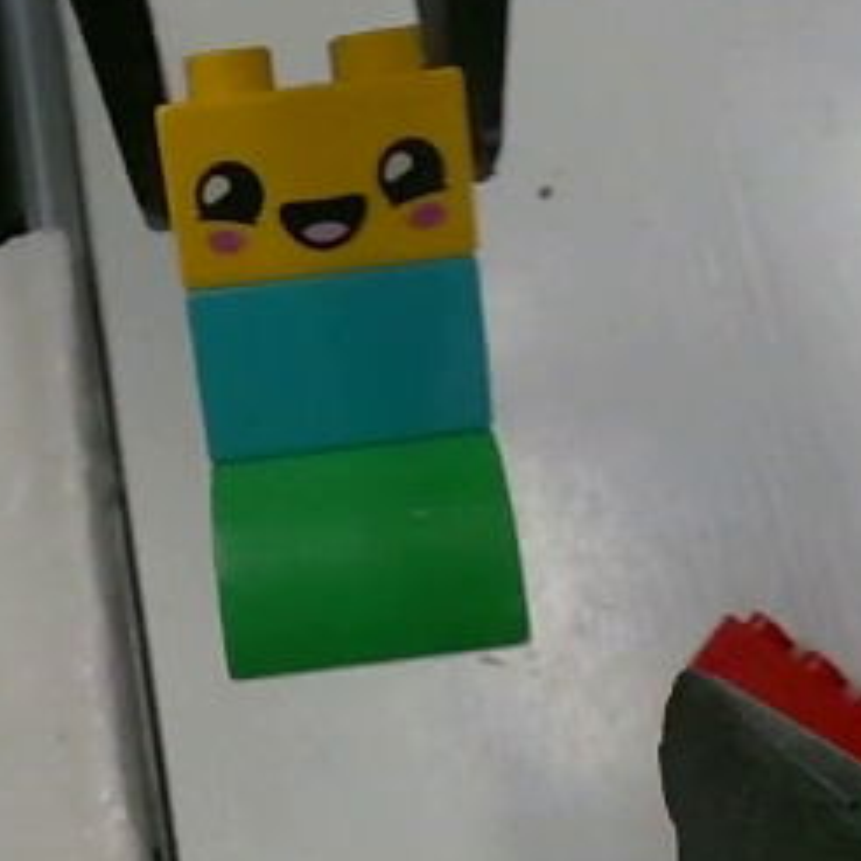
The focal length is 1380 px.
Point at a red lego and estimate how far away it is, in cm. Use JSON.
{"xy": [750, 652], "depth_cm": 32.5}
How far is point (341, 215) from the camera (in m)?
0.142
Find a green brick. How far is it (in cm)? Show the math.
Location: (376, 554)
Edges: (219, 573), (514, 537)
Size in pixels = √((514 - 219)² + (573 - 537)²) = 297 px
Real size ≈ 3.1 cm
Depth = focal length · real size / size in pixels = 1380 · 3.1 / 297 = 14.4 cm
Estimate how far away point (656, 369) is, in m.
0.385
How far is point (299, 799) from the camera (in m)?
0.403
